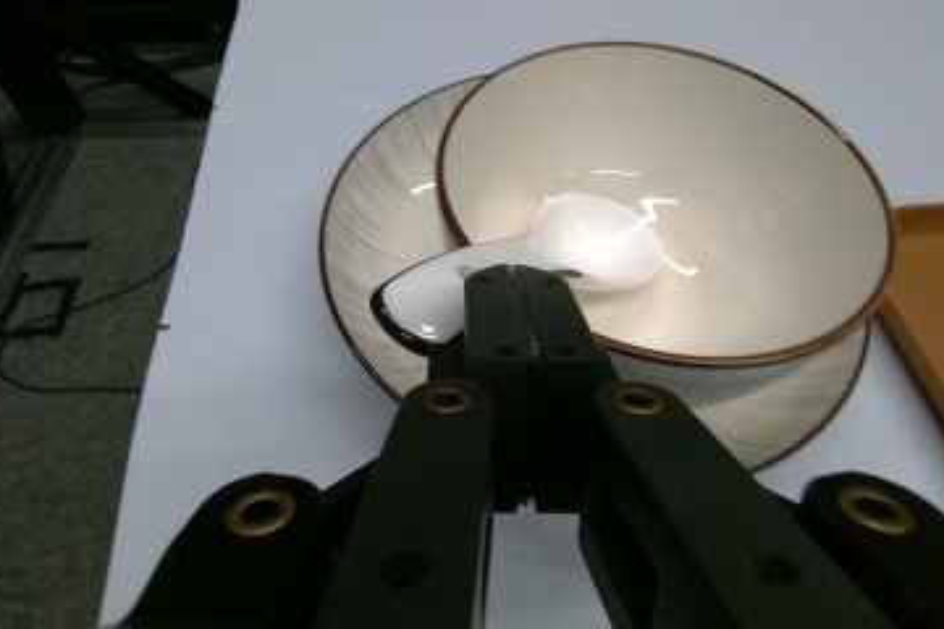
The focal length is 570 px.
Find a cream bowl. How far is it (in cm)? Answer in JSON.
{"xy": [646, 124], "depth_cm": 18.6}
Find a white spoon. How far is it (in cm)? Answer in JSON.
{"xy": [599, 224], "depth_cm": 18.7}
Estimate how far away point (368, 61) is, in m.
0.293
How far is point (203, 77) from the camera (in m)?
1.347
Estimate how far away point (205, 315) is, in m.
0.201
